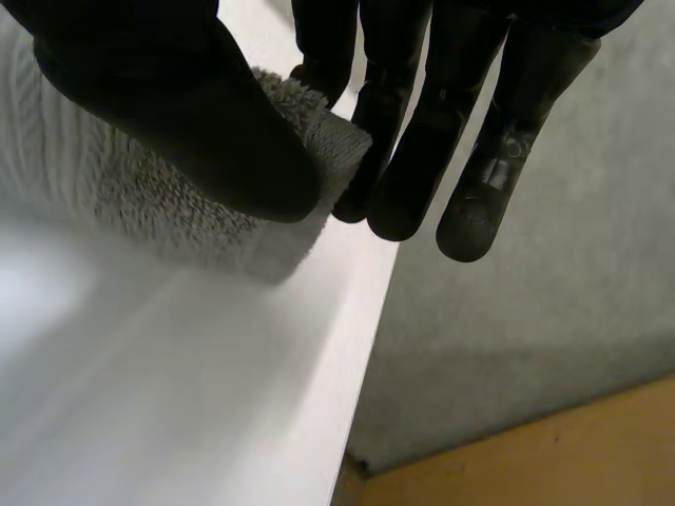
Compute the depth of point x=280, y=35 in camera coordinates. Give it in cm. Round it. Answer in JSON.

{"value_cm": 53}

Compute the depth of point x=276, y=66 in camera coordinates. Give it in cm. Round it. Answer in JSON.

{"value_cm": 47}

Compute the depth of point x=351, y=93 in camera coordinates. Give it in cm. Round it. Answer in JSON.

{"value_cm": 59}

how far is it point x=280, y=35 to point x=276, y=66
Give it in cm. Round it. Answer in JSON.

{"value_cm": 9}

